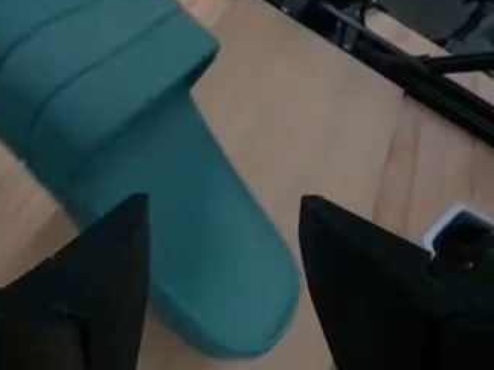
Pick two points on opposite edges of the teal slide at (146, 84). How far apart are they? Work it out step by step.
Actual size ≈ 10.8 cm
Edge pixels: (40, 180), (206, 32)
Size in pixels = sqrt((206 - 40)^2 + (180 - 32)^2) = 222 px
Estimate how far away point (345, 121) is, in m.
0.451
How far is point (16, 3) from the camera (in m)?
0.213
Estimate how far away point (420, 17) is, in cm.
223.5
